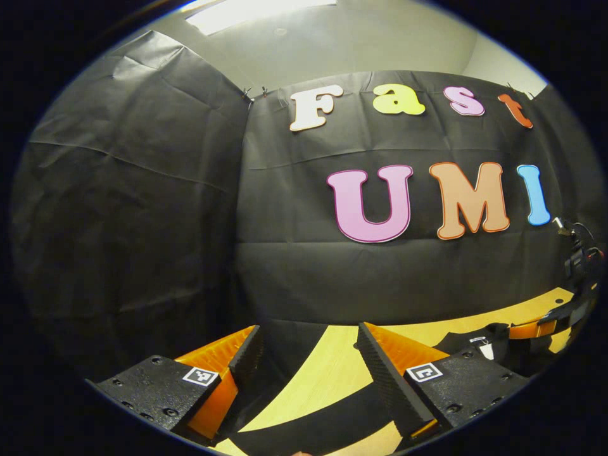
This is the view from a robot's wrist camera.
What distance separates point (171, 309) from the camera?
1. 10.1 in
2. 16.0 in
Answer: 2
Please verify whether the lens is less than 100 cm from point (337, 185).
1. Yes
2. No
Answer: 1
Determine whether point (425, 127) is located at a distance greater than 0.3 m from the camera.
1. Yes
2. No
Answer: 1
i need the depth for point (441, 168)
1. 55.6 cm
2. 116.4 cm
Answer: 1
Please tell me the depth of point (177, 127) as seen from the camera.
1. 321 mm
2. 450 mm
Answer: 2
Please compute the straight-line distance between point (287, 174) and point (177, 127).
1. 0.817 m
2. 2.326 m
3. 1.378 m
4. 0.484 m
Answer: 4
